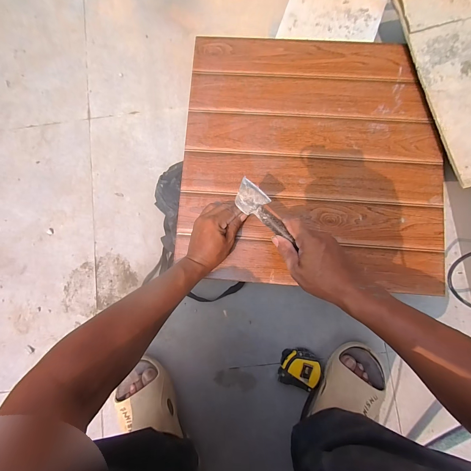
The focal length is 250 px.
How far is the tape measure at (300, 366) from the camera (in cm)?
50.1
